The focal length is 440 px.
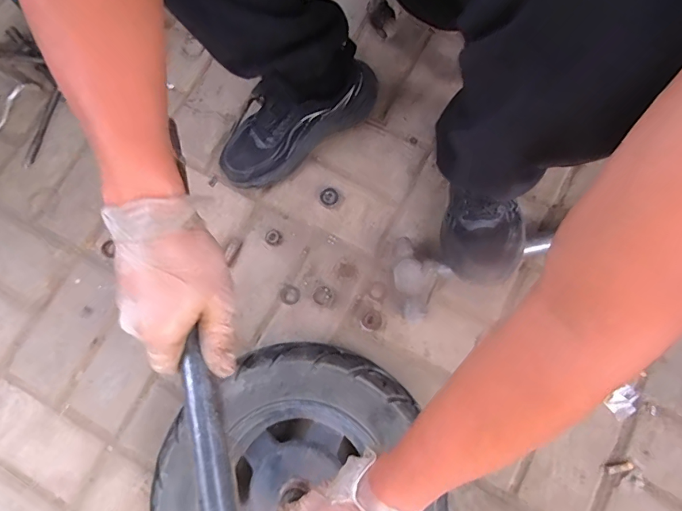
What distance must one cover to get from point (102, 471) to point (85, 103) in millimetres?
529

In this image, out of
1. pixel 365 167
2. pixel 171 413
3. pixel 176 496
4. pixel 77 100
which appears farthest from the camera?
pixel 365 167

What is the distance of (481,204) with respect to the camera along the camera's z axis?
56.2 centimetres

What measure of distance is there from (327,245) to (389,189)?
129 mm

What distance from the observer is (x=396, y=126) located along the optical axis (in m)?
0.687

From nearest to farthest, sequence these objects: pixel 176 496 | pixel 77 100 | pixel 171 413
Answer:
pixel 77 100 < pixel 176 496 < pixel 171 413

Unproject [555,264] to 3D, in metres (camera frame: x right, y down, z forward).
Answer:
(0.126, 0.006, 0.256)

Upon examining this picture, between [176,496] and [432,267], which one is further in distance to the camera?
[432,267]

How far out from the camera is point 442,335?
24.52 inches

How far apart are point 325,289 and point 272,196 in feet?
0.551

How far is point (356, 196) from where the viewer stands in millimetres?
662

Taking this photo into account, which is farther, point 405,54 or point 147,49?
point 405,54

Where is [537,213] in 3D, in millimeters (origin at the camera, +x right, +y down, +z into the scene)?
(294, -62, 653)

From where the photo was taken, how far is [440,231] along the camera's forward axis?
63.9 cm

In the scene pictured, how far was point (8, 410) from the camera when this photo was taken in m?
0.611

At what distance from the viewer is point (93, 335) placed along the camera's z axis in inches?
24.72

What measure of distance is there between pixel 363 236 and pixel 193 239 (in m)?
0.389

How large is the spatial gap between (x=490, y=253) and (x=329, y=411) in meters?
0.286

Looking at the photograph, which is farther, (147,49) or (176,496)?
(176,496)

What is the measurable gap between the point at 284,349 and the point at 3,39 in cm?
71.8

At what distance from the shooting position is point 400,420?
1.703 feet

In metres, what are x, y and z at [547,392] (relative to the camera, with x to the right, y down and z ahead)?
(0.122, 0.081, 0.259)

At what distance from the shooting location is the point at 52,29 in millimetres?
249
